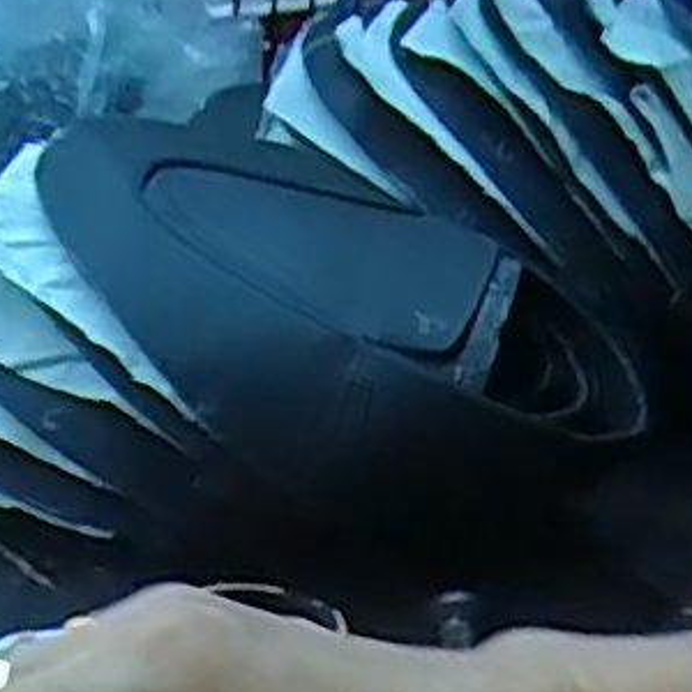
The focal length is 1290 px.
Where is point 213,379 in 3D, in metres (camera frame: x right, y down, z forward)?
(-0.051, 0.013, 0.502)

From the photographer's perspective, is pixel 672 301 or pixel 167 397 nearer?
pixel 167 397

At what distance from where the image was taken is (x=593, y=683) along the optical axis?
246mm

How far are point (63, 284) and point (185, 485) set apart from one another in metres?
0.09

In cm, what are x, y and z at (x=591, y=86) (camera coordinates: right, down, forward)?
(11.9, -12.4, 63.0)

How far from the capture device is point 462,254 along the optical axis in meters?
0.54

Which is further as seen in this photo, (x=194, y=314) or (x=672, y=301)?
(x=672, y=301)

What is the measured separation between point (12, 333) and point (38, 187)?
0.201 ft

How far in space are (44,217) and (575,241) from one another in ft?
0.81

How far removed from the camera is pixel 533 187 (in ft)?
2.06

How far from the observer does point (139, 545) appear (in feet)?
1.76

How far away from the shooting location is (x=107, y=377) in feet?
1.67

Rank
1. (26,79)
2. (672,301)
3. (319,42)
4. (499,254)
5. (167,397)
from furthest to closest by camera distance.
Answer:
(26,79)
(319,42)
(672,301)
(499,254)
(167,397)

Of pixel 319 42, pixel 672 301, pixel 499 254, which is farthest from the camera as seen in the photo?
pixel 319 42

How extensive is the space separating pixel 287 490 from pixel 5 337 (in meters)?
0.13

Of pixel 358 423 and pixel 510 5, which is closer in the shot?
pixel 358 423

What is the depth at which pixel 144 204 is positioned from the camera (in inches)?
21.30

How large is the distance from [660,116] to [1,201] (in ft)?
1.00

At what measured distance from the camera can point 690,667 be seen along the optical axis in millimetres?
257

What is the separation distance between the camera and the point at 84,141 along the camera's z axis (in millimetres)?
555

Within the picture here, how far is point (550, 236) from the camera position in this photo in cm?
62.5

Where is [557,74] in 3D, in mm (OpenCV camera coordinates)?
(103, -131, 636)

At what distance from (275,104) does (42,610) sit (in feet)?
0.96
